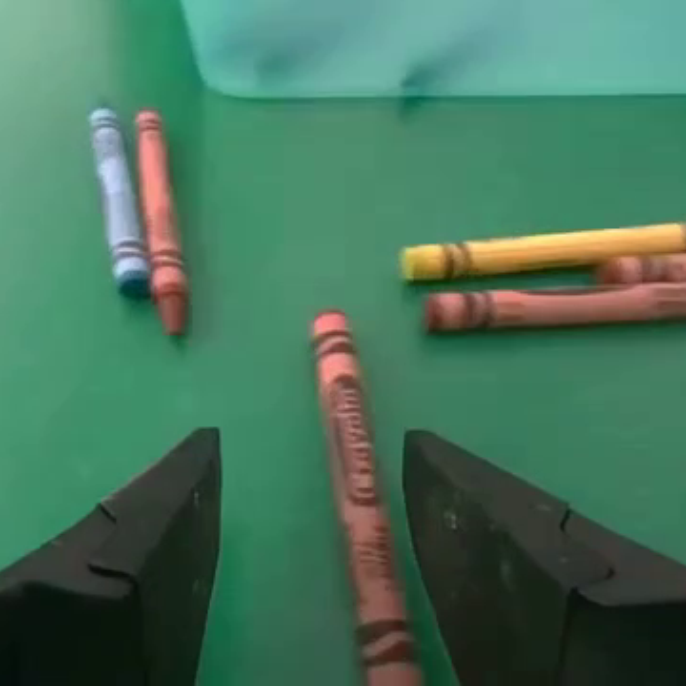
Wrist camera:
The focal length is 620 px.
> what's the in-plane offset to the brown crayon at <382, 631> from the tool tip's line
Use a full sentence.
To face the brown crayon at <382, 631> head-on, the hand should translate 1.0 cm to the right and 2.3 cm down.
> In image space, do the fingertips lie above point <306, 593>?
Yes.
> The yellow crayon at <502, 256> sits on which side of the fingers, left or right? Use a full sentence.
For alignment with the yellow crayon at <502, 256>, the direction of travel is right.
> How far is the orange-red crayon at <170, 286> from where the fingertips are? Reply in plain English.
Straight-line range from the fingertips to the orange-red crayon at <170, 286>: 5.9 cm.
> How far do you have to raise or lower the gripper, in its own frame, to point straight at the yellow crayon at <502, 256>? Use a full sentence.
To line the gripper up with the yellow crayon at <502, 256> in its own frame, it must move 2.6 cm up.
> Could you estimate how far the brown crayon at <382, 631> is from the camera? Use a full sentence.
The camera sees the brown crayon at <382, 631> at a depth of 10.1 cm.
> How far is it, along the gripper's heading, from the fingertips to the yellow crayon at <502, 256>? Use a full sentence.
In the pointing direction, the distance still to close between the jaws and the yellow crayon at <502, 256> is 5.1 cm.
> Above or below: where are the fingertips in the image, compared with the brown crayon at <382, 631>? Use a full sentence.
In the image, the fingertips are above the brown crayon at <382, 631>.
